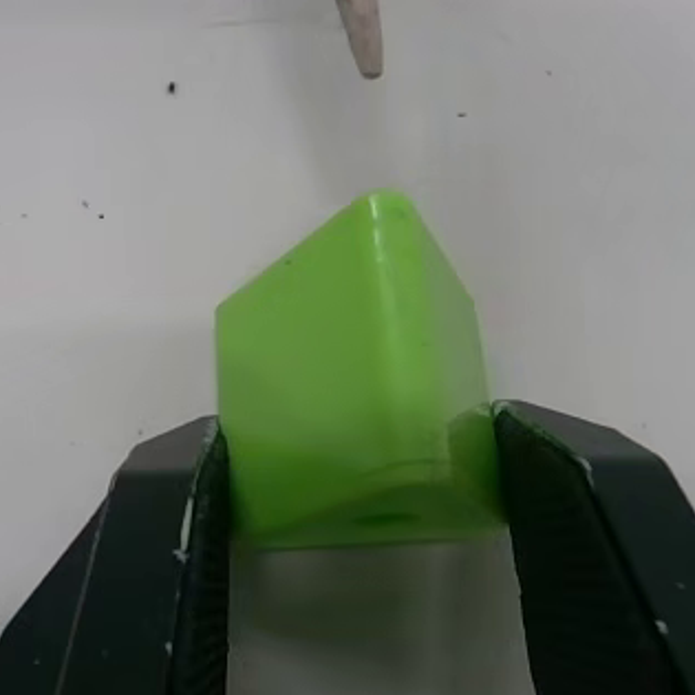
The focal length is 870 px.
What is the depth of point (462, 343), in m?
0.093
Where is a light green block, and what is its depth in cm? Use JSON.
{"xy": [358, 385], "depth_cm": 8.1}
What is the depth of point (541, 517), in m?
0.079
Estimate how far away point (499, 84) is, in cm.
11.8
